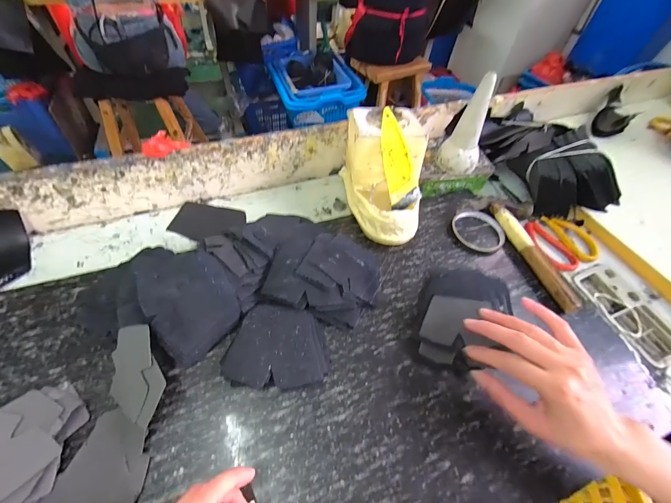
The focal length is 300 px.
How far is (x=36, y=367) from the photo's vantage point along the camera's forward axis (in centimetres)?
31.1

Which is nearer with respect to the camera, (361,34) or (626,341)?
(626,341)

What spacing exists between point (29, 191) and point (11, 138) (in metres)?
1.561

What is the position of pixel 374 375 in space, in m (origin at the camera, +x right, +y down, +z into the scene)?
(0.043, 0.138, 0.337)

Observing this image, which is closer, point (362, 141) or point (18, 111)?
point (362, 141)

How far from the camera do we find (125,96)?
1.203 metres

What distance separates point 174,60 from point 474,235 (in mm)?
1389

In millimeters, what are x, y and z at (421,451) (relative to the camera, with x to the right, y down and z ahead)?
(85, 199, 299)

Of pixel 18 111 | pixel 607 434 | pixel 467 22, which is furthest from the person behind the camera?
pixel 467 22

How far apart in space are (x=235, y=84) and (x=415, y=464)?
2169mm

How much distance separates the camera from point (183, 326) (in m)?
0.313

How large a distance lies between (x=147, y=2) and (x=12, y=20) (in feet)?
1.578

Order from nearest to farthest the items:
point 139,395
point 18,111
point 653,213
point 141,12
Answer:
point 139,395 → point 653,213 → point 141,12 → point 18,111

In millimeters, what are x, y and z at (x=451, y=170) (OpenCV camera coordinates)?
(198, -138, 515)

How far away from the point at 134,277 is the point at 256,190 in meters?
0.262

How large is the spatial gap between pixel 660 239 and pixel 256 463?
0.923 metres

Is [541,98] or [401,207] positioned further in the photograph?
[541,98]

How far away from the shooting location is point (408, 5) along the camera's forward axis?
1.306m

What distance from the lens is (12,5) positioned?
104.3 cm

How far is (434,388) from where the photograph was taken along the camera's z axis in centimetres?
33.4

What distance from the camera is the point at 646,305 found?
451 mm

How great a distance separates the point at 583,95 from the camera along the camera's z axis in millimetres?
731

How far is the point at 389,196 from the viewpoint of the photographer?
0.422 metres
